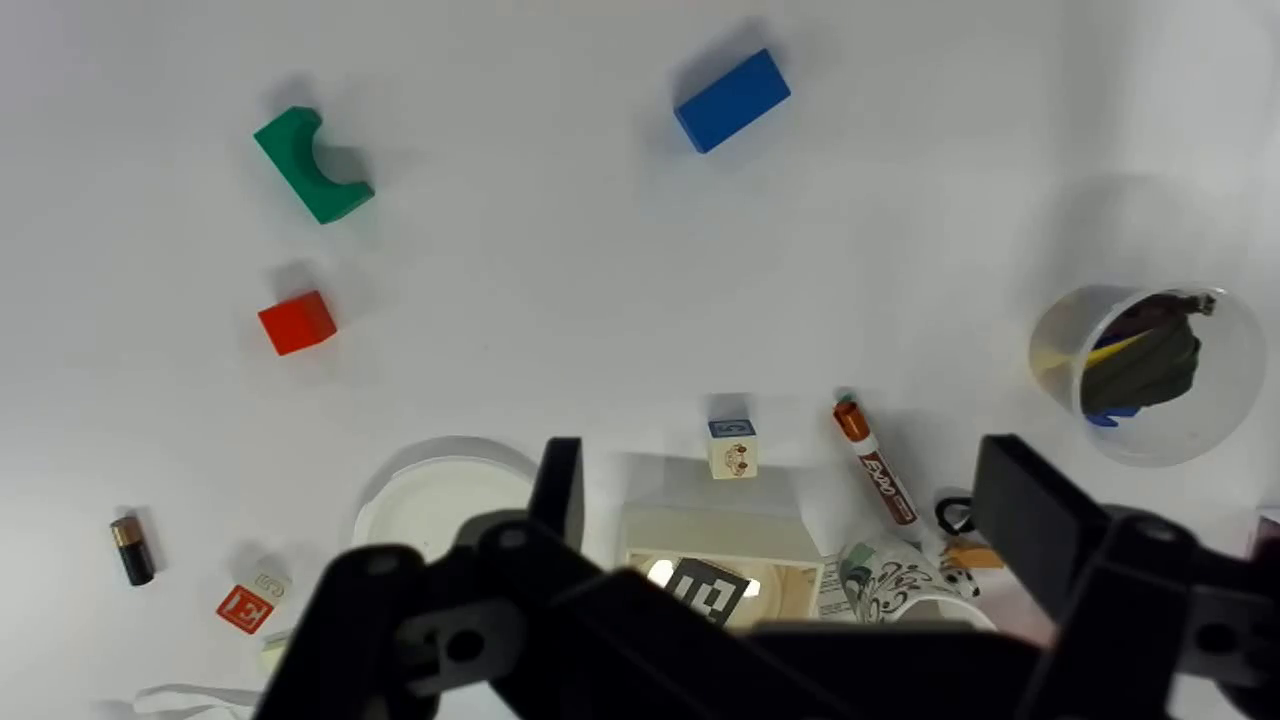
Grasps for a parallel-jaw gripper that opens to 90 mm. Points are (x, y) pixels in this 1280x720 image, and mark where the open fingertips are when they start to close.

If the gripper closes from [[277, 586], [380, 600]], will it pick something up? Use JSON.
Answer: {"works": false, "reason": "finger_hits_object"}

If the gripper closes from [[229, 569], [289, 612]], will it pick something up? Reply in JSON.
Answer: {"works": true}

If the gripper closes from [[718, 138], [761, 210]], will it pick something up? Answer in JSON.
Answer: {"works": false, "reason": "finger_hits_object"}

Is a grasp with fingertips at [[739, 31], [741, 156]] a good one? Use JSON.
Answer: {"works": true}

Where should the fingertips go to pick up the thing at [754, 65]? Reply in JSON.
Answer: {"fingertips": [[705, 66], [751, 141]]}

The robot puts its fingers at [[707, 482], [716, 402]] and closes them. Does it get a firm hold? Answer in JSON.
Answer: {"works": true}

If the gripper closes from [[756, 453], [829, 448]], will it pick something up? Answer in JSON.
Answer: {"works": false, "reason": "finger_hits_object"}

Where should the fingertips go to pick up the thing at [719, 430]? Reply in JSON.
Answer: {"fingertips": [[692, 446], [765, 440]]}

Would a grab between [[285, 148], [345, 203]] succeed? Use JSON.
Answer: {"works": false, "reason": "too_narrow"}

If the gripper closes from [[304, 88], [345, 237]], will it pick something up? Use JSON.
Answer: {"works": true}

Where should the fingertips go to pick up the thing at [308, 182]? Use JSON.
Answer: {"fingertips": [[284, 183], [336, 154]]}

